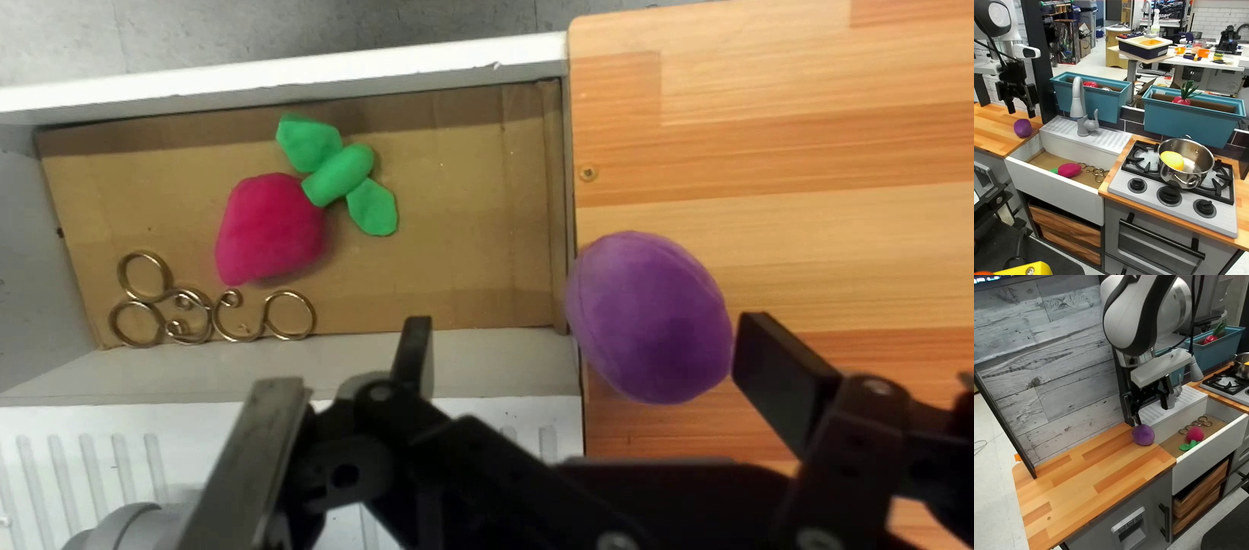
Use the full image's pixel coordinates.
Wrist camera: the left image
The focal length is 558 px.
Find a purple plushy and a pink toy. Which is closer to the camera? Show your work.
Purple plushy: pixel (647, 317), depth ~ 21.3 cm
Pink toy: pixel (270, 229), depth ~ 32.5 cm
Comparison: 21.3 < 32.5
Closer to the camera: purple plushy
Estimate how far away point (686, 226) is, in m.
0.247
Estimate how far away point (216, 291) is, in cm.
38.2
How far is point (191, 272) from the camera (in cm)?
37.7
